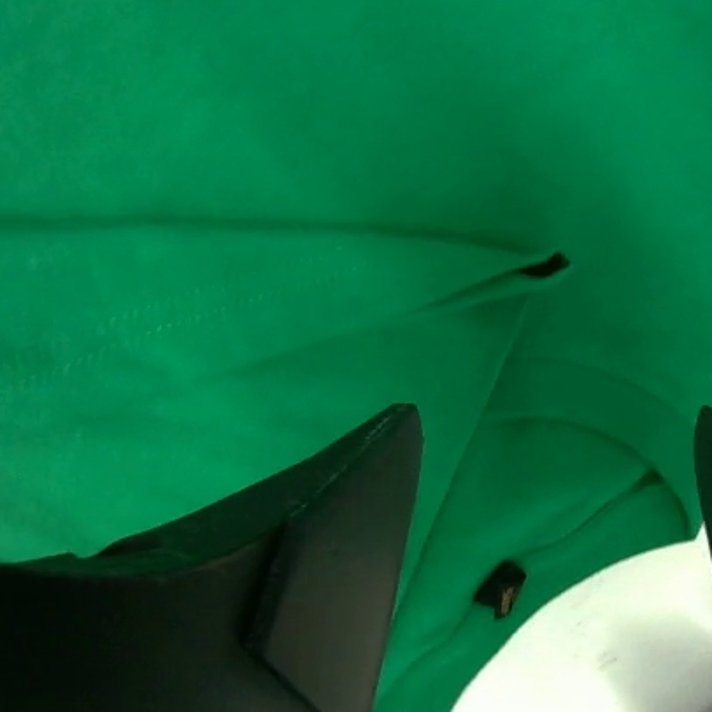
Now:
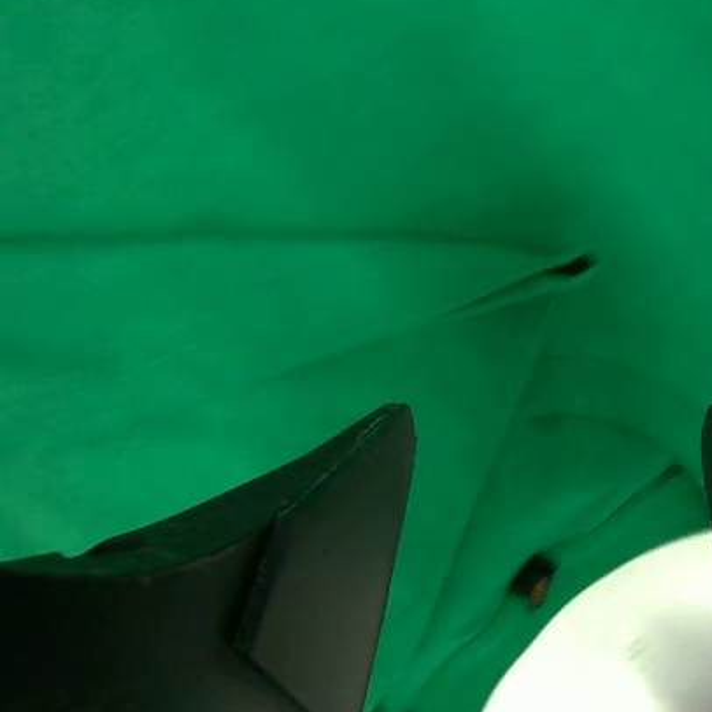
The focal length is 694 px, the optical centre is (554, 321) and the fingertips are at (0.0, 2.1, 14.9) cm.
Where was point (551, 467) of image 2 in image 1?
[521, 473]
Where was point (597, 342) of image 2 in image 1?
[571, 345]
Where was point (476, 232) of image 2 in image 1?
[444, 227]
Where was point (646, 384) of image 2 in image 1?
[623, 390]
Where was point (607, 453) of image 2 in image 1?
[580, 459]
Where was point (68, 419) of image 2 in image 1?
out of view
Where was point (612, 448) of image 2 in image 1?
[586, 454]
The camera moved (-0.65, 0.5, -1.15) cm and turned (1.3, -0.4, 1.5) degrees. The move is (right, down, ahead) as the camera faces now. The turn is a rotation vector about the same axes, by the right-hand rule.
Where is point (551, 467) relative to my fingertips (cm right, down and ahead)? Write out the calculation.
In image 1: (521, 473)
Lens distortion: small
Corrected for the turn = (521, 473) rotated by (-1.3, 0.4, -1.5) degrees = (530, 490)
Parallax in y = 490 − 467 = 23 px
Pixels from centre = 490 − 321 = 169 px
Depth = (focal length × move down − pixels from centre × move ahead) ÷ parallax = (694 × 0.5 − 169 × (-1.15)) ÷ 23 = (347 − (-194.35)) ÷ 23 = 541.35 ÷ 23 = 23.5 cm
Right of the camera = (x − centre x) × depth ÷ focal length = (551 − 554) × 23.5 ÷ 694 = -0.1 cm
Down from the camera = (y − centre y) × depth ÷ focal length = (467 − 321) × 23.5 ÷ 694 = 4.9 cm
Offset = (right, down, depth) − fingertips = (-0.1, 4.9, 23.5) − (0.0, 2.1, 14.9) = (-0.1, 2.8, 8.6) cm
Would the fingertips close on that exact spot? no
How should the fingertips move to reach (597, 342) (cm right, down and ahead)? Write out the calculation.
In image 1: (571, 345)
Lens distortion: small
Corrected for the turn = (571, 345) rotated by (-1.3, 0.4, -1.5) degrees = (577, 360)
Parallax in x = 577 − 597 = -20 px
Pixels from centre = 577 − 554 = 23 px
Depth = (focal length × move right − pixels from centre × move ahead) ÷ parallax = (694 × (-0.65) − 23 × (-1.15)) ÷ (-20) = (-451.1 − (-26.45)) ÷ (-20) = -424.65 ÷ (-20) = 21.2 cm
Right of the camera = (x − centre x) × depth ÷ focal length = (597 − 554) × 21.2 ÷ 694 = 1.3 cm
Down from the camera = (y − centre y) × depth ÷ focal length = (342 − 321) × 21.2 ÷ 694 = 0.6 cm
Offset = (right, down, depth) − fingertips = (1.3, 0.6, 21.2) − (0.0, 2.1, 14.9) = (1.3, -1.5, 6.3) cm
Would the fingertips close on that exact spot? no
